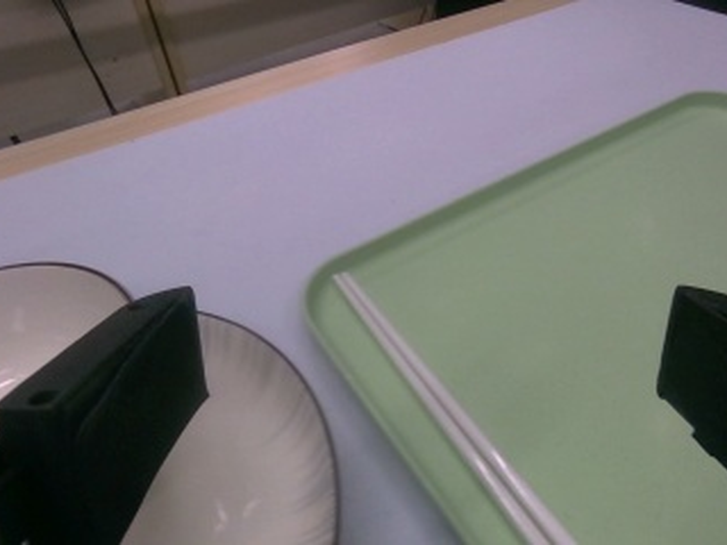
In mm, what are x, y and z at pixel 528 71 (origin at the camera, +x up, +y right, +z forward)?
(184, 151, 445)

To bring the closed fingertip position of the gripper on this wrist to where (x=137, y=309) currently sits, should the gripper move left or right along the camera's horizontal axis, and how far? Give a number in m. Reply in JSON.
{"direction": "left", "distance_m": 0.050}

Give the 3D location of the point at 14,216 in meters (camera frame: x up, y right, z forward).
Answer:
(0.037, -0.229, 0.330)

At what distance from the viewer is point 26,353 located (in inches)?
7.73

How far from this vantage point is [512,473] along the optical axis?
18.9cm

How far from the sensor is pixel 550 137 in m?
0.364

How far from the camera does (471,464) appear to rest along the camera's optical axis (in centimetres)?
19.3

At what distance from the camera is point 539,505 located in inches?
7.11

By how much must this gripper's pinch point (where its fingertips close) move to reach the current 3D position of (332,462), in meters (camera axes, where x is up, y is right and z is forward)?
(-0.057, -0.024, 0.055)

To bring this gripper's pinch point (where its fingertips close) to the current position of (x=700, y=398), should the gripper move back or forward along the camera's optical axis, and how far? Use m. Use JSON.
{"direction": "back", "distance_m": 0.033}

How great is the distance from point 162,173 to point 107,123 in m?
0.156

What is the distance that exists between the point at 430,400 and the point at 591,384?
7.2 centimetres

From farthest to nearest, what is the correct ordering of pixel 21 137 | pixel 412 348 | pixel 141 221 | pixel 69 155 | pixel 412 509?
pixel 21 137 → pixel 69 155 → pixel 141 221 → pixel 412 348 → pixel 412 509

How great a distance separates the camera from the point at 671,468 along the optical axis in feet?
0.616

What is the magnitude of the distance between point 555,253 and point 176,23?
144.7cm

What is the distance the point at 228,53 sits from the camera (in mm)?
1515

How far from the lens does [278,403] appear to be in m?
0.198

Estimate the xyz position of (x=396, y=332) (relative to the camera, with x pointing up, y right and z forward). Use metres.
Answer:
(-0.029, 0.016, 0.241)

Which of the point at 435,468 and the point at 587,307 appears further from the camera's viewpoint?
the point at 587,307

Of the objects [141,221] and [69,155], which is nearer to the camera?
[141,221]

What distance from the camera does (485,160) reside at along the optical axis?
13.71 inches

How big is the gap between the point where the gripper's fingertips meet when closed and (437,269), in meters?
0.159

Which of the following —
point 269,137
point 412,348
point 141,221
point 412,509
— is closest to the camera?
point 412,509

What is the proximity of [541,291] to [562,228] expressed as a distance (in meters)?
0.055

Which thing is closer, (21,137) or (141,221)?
(141,221)

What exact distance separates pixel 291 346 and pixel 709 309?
191 millimetres

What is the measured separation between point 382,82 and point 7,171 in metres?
0.323
